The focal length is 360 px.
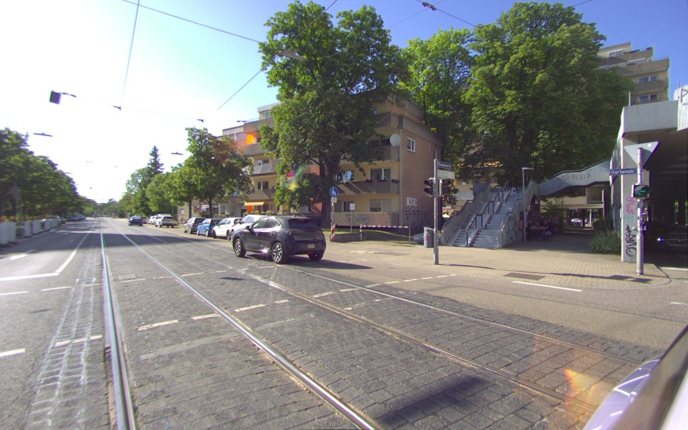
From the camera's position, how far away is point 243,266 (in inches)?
408

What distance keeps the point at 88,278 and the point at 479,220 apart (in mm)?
21166

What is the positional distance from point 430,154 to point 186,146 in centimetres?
2488

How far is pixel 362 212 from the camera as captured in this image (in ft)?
103

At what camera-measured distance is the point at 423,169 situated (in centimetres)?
3433

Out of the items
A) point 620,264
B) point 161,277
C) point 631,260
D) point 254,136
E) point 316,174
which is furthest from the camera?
point 254,136

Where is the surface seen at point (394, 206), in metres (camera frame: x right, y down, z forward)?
(4.87, -0.39, 31.34)

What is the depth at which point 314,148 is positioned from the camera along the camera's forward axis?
2846cm

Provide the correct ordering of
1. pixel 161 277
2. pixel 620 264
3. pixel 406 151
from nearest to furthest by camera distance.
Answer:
pixel 161 277
pixel 620 264
pixel 406 151

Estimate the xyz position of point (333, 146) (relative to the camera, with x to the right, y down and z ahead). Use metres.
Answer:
(-0.45, -4.53, 25.82)

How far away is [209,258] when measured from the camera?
39.2 ft

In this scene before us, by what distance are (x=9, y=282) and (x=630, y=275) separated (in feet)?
50.5

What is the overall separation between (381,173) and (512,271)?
27.0 m

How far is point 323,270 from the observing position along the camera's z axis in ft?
31.5

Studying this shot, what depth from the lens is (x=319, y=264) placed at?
10627 millimetres

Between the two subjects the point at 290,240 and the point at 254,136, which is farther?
the point at 254,136

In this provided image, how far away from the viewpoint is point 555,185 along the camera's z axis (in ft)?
96.5

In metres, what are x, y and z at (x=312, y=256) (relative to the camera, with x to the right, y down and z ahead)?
(-0.99, 1.59, 12.94)

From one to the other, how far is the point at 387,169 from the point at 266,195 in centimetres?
1478

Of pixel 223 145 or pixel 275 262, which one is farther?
pixel 223 145

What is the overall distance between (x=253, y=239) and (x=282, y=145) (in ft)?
50.4

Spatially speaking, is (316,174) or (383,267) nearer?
(383,267)

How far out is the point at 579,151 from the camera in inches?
1369
